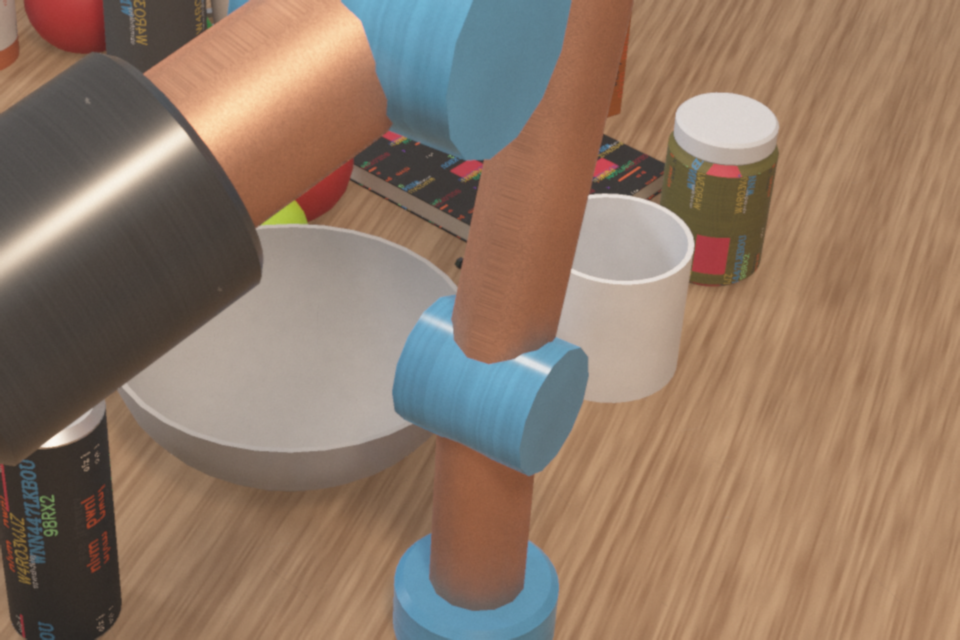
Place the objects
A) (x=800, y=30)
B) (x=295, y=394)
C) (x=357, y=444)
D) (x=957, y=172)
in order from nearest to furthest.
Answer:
(x=357, y=444), (x=295, y=394), (x=957, y=172), (x=800, y=30)

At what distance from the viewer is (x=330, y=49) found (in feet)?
1.537

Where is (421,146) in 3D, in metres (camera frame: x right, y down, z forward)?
(-0.038, -0.112, 1.269)

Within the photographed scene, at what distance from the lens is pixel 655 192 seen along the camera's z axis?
1266 mm

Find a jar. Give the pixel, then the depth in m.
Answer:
(722, 182), 1.137 m

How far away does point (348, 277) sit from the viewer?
3.646 ft

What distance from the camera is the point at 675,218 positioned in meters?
1.100

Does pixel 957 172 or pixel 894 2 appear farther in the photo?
pixel 894 2

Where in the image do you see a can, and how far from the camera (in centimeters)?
[62, 536], 88.4 centimeters

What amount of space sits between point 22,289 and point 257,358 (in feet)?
2.207

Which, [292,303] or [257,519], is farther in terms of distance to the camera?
[292,303]

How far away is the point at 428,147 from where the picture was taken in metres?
1.269

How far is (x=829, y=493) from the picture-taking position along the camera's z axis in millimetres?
1048

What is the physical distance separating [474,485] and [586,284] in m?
0.212

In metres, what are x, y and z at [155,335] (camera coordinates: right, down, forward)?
(-0.075, 0.004, 0.454)

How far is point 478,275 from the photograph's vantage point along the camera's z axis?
32.54 inches

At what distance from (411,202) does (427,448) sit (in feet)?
0.735

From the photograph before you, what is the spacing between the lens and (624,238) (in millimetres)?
1129

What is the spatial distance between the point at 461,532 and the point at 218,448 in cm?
14.1
